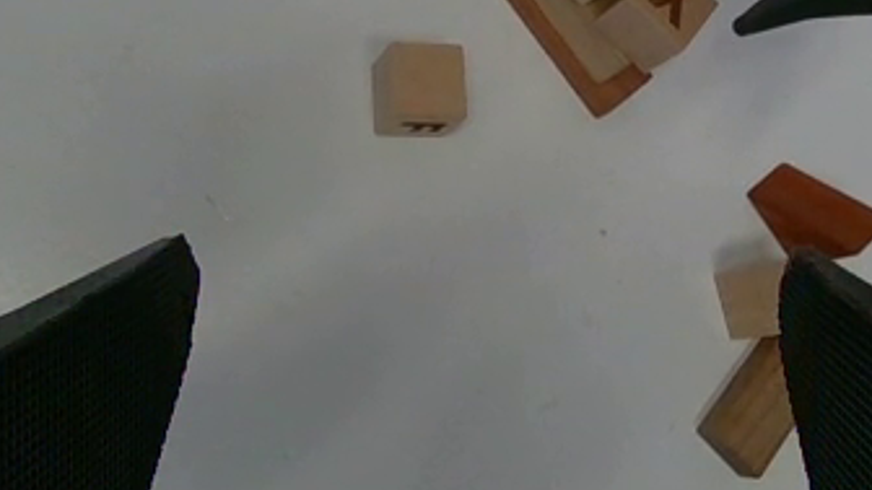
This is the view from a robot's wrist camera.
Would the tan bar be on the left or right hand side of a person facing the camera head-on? left
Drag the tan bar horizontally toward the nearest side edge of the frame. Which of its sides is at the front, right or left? right
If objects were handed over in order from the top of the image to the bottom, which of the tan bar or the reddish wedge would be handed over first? the reddish wedge
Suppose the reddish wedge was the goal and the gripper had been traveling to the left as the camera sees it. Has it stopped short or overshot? overshot
